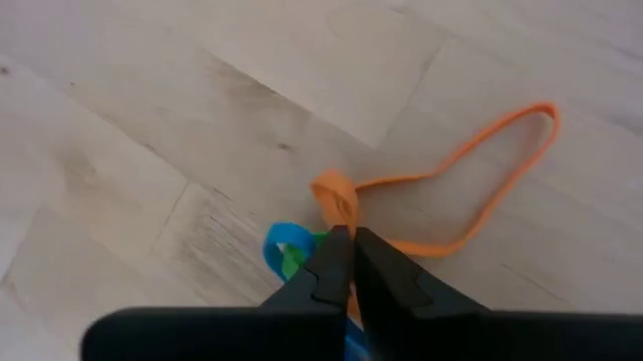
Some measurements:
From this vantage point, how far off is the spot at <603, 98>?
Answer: About 0.104 metres
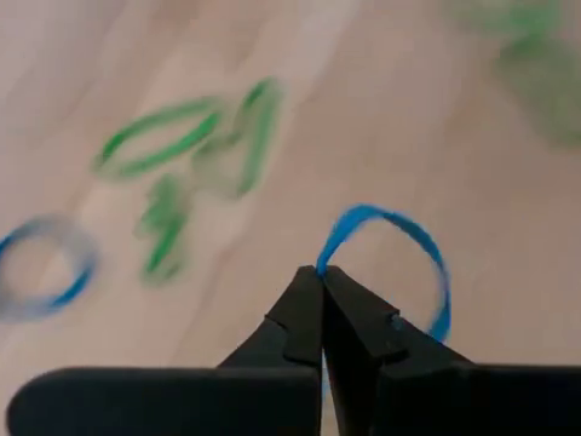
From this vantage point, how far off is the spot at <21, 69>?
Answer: About 0.250 metres
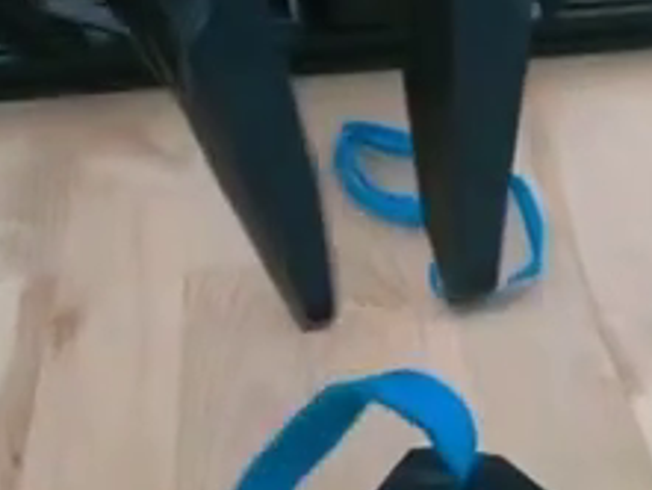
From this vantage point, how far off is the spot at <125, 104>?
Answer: About 0.443 metres
